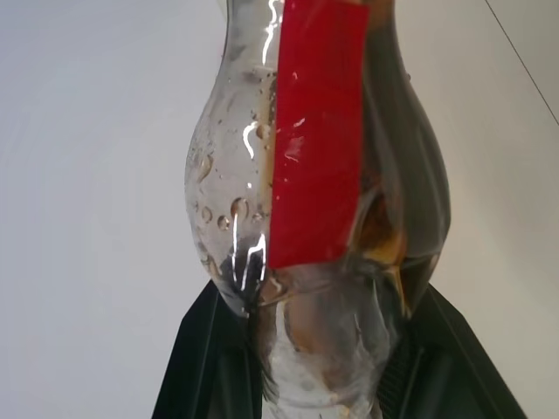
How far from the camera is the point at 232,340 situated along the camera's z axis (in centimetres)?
6.7

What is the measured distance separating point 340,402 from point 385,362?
0.043 ft

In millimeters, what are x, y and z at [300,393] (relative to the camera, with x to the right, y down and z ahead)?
(4, 38, 72)

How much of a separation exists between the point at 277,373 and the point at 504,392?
0.136 feet

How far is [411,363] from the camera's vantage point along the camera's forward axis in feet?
0.226

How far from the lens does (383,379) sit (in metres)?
0.073

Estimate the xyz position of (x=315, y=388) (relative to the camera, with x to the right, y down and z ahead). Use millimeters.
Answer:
(7, 36, 70)

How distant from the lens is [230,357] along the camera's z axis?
65 millimetres

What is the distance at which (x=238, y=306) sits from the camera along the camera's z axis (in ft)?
0.223

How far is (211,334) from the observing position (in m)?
0.067

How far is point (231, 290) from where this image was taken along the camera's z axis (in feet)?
0.222

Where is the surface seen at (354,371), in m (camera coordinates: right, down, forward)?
(0.015, 0.032, 0.069)

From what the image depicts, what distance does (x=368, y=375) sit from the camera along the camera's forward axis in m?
0.070

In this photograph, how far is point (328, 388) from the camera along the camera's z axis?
0.229ft
